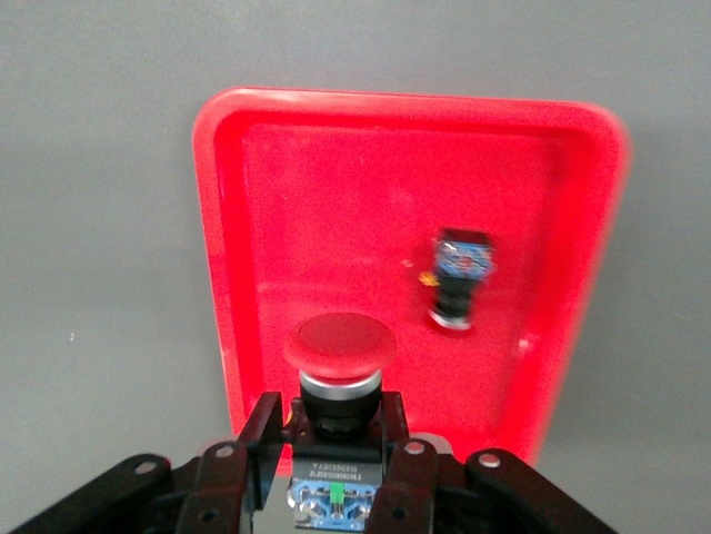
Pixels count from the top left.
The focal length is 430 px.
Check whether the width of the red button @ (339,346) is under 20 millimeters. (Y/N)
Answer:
N
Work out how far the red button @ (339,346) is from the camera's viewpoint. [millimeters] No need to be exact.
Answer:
147
